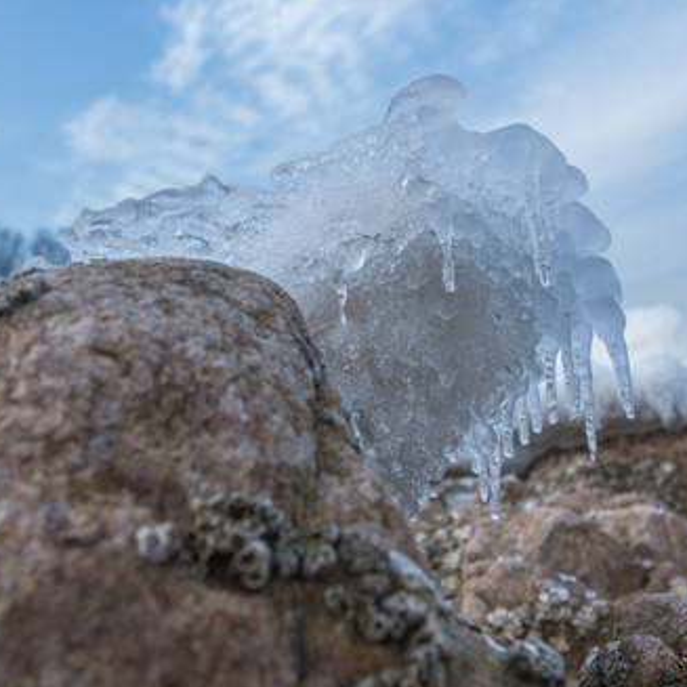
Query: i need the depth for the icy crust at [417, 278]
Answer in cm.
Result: 61.9 cm
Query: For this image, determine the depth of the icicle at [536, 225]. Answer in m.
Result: 0.604 m
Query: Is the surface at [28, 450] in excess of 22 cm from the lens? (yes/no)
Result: yes
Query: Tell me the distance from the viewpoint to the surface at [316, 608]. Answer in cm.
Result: 38.8 cm
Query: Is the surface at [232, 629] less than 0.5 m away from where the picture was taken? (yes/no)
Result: yes
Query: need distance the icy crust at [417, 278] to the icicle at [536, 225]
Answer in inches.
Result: 3.6 in
